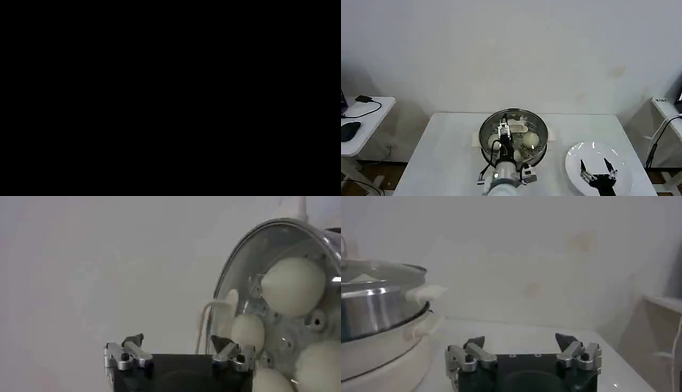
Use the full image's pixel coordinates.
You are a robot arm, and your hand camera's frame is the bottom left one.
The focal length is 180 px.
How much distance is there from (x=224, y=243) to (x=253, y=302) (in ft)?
0.81

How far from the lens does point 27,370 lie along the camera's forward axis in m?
0.56

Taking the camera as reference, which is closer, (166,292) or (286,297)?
(286,297)

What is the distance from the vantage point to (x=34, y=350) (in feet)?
1.81

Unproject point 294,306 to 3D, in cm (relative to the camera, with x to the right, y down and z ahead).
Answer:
(16.2, 1.6, 22.6)

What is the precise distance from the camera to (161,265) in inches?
20.74

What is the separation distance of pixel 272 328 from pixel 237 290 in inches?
3.70

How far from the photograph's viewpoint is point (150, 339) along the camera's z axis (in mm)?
573

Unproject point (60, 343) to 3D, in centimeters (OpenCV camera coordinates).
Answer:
(-34.5, 15.6, 55.4)

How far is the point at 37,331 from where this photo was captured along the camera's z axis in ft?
1.78

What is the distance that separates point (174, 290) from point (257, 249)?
1.000 feet

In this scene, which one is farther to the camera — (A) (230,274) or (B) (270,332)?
(A) (230,274)

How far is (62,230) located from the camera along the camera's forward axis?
49.4cm

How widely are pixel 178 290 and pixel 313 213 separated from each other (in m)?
0.38

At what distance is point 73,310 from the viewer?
0.54 metres

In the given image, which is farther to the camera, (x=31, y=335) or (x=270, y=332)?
(x=31, y=335)

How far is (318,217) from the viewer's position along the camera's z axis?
15.45 inches
